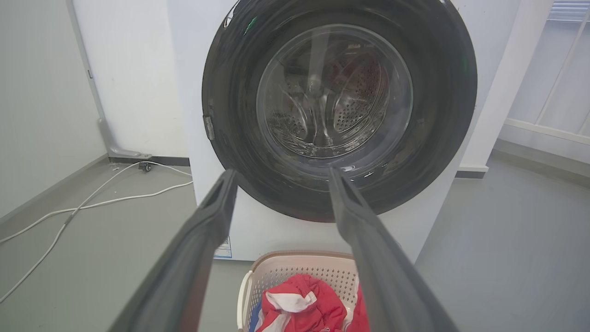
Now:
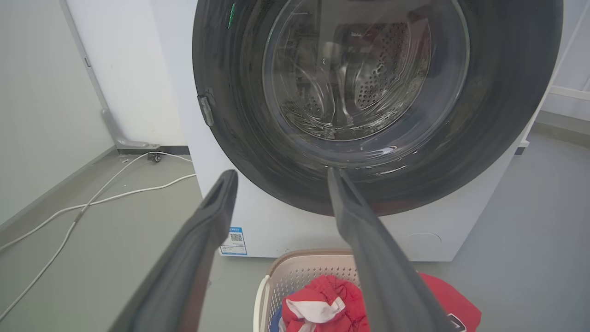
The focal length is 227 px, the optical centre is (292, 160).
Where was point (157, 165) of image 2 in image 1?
[147, 174]
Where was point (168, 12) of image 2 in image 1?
[185, 50]
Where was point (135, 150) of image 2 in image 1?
[126, 159]
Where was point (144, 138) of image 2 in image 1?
[136, 147]
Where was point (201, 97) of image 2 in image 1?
[206, 116]
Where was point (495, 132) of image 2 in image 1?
[435, 155]
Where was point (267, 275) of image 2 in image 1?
[250, 271]
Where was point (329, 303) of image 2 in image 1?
[303, 296]
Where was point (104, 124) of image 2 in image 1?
[99, 132]
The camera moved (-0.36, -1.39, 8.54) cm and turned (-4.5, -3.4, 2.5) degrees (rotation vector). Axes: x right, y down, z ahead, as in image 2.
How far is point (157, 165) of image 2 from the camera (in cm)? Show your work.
In image 1: (147, 174)
Lens distortion: small
Without the rotation = (147, 174) rotated by (4.5, 3.4, -2.5) degrees = (166, 162)
Parallax in x = 166 − 157 = 9 px, too small to triangulate
Estimated depth ≈ 108.1 cm
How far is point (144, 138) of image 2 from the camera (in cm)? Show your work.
In image 1: (136, 147)
Lens distortion: small
Without the rotation = (136, 147) rotated by (4.5, 3.4, -2.5) degrees = (153, 136)
Parallax in x = 153 − 144 = 9 px, too small to triangulate
Estimated depth ≈ 112.3 cm
